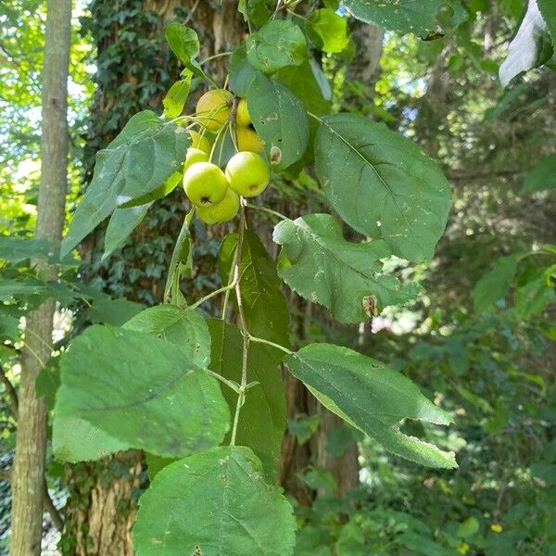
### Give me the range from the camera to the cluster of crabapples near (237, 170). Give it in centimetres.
It's 52.1 cm away.

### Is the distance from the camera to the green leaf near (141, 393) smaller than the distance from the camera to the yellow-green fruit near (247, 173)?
Yes

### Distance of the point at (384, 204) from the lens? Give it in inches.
I'd estimate 20.8 in.

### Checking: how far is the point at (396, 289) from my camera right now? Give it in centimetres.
It's about 50.0 cm away.

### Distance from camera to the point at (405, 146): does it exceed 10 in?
Yes

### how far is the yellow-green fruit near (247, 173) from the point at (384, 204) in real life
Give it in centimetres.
Approximately 7.4 cm.

